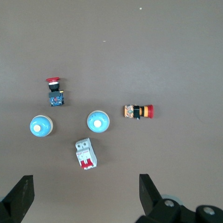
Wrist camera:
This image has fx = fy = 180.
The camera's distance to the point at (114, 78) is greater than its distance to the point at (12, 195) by 15.7 inches.
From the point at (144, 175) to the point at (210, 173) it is 19.5 inches.
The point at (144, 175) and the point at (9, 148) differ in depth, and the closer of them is the point at (144, 175).
